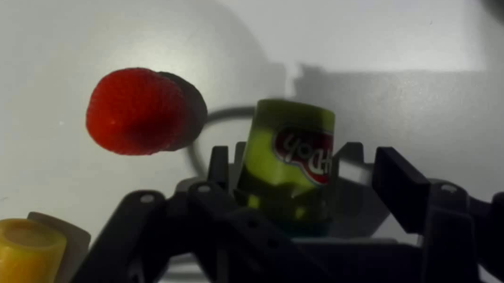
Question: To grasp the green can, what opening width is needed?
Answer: About 38 mm.

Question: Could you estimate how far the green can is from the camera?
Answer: Roughly 145 mm.

